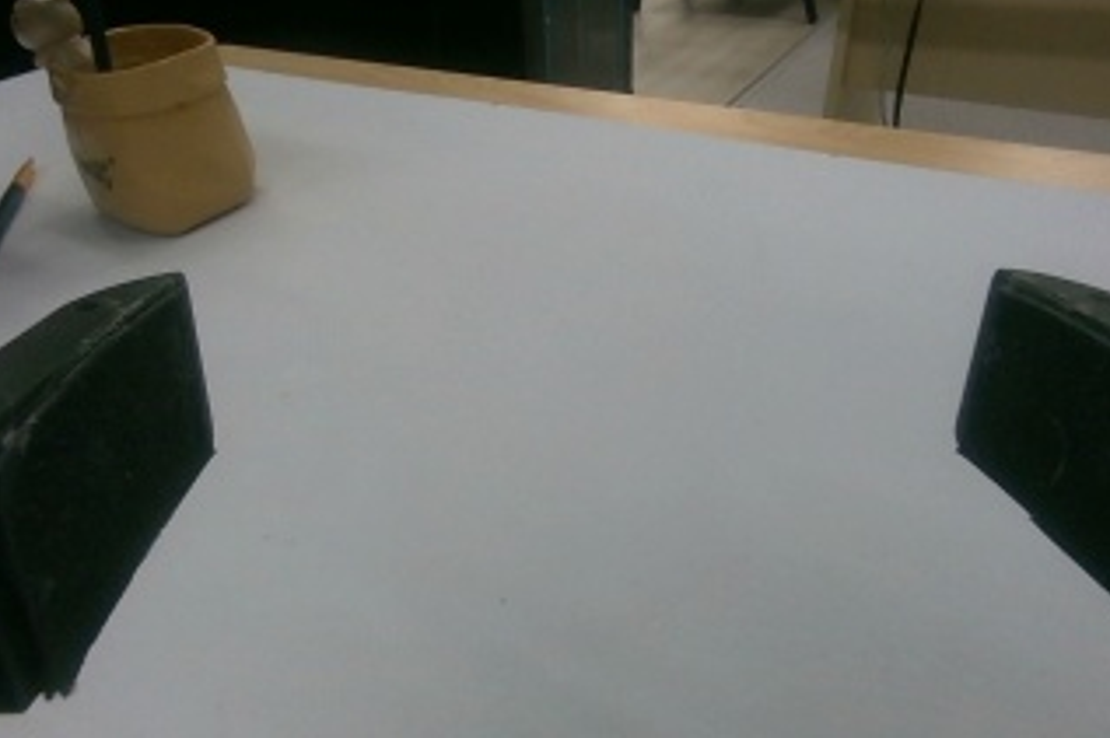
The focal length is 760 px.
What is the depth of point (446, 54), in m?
1.570
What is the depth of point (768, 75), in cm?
264.9
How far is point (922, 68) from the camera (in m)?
1.402
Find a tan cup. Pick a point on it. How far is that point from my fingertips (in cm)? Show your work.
Where the fingertips would meet: at (588, 362), depth ≈ 11.2 cm
Tan cup: at (155, 131), depth ≈ 32.5 cm
Forward = object depth − fingertip depth = 32.5 − 11.2 = 21.3 cm
Right of the fingertips ≈ -16.8 cm
Down from the fingertips ≈ -8.7 cm
Straight-line distance = √(forward² + right² + down²) = √(21.3² + (-16.8)² + (-8.7)²) = 28.5 cm
